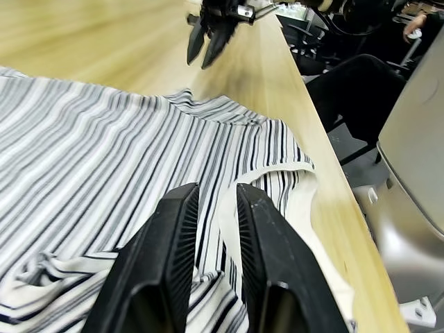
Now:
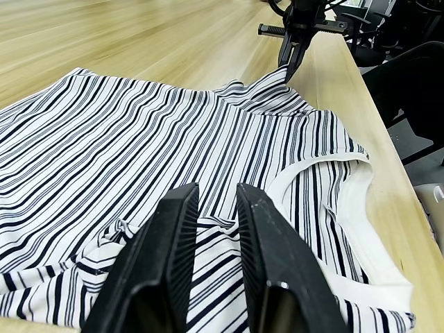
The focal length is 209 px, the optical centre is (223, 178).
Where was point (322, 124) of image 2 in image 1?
[274, 133]
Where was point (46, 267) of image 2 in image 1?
out of view
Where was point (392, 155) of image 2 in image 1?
[333, 161]
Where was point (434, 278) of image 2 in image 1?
[373, 277]
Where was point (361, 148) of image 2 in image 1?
[307, 158]
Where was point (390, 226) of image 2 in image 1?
[333, 230]
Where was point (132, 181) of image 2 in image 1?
[67, 200]
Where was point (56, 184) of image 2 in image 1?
out of view
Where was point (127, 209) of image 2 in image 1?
[60, 237]
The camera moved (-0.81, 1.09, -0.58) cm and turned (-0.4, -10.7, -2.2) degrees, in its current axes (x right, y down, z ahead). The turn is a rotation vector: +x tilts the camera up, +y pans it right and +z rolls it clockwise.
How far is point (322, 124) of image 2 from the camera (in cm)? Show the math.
In image 1: (274, 133)
Lens distortion: small
Without the rotation = (274, 133) rotated by (0.4, 10.7, 2.2) degrees = (320, 131)
Shift in y = 131 - 124 = 7 px, too small to triangulate
Estimated depth: about 28.2 cm
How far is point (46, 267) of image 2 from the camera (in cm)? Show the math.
In image 1: out of view, so can't triangulate
Estimated depth: about 13.9 cm
